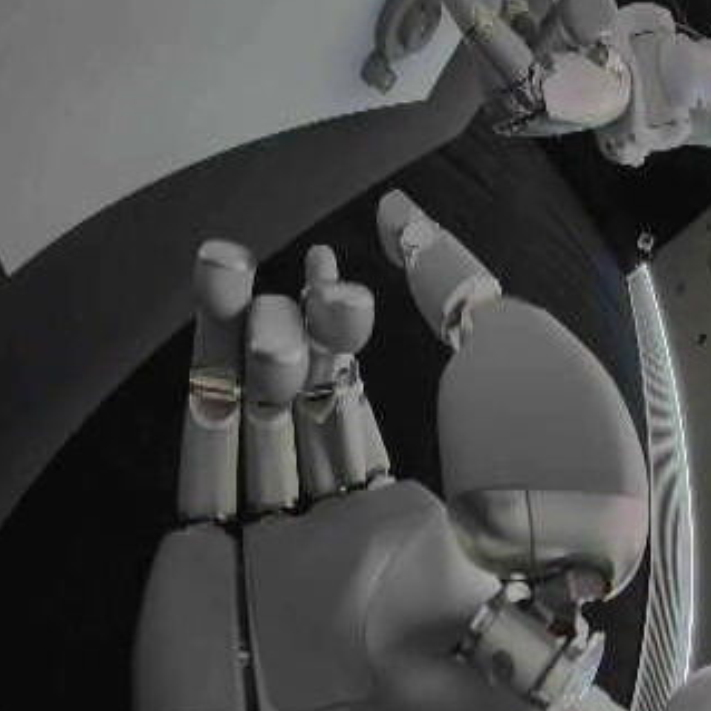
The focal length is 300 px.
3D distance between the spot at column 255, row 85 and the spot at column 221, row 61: 2.7 cm
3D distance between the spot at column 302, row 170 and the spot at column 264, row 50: 13.4 cm
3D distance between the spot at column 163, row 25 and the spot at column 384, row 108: 25.1 cm
